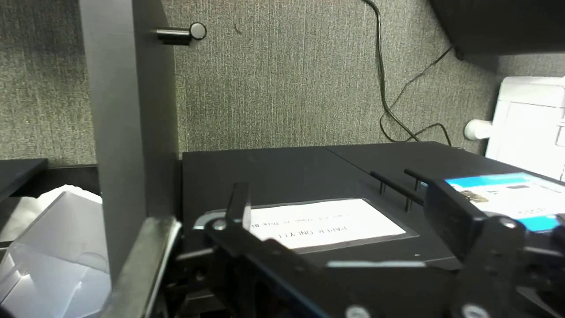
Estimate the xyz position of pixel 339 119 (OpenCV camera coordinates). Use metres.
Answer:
(0.176, -0.131, 1.030)

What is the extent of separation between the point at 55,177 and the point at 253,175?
0.555 meters

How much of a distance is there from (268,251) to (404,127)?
109.9 cm

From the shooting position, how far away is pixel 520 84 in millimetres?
1050

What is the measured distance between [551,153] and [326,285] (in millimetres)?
1158

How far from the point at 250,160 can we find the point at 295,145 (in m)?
0.261

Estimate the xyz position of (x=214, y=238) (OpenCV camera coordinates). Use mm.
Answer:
(-23, 26, 107)

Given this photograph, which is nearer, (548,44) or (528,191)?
(528,191)

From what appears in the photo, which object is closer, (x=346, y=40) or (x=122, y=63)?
(x=122, y=63)

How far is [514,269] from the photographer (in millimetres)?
86

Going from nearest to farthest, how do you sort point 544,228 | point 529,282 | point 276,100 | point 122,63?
point 529,282, point 122,63, point 544,228, point 276,100

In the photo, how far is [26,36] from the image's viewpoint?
80.6cm

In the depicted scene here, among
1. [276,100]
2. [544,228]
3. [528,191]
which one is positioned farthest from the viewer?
[276,100]

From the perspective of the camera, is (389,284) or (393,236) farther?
(393,236)

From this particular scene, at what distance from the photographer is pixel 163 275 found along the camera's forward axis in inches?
3.57

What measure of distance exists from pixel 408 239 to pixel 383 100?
0.692 m

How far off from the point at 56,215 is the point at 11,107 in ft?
2.042

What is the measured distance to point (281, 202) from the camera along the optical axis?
55.5cm

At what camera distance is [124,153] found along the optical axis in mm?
150

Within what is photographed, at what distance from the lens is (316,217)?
505 millimetres

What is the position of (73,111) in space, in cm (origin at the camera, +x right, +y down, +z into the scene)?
(-57.3, -13.2, 88.0)

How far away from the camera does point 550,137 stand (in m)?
0.948

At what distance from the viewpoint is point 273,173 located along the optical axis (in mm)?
704
